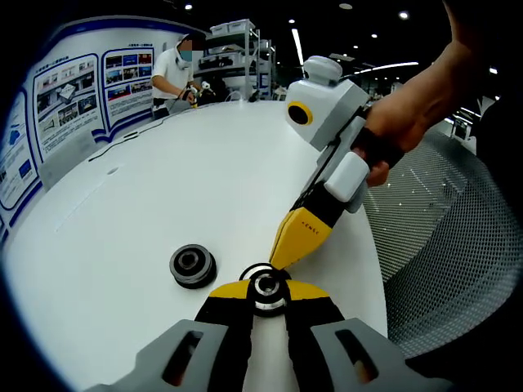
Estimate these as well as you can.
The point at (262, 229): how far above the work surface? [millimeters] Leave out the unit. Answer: 0
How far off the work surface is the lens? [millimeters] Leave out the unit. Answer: 148
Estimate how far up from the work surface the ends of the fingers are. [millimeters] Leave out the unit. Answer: 31
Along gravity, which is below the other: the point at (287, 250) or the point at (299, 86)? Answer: point at (287, 250)
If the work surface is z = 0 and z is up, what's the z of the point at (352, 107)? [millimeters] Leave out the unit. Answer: 138
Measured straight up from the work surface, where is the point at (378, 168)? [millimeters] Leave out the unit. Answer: 87
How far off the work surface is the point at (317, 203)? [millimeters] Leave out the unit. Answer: 79
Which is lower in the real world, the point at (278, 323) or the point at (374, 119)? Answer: point at (278, 323)
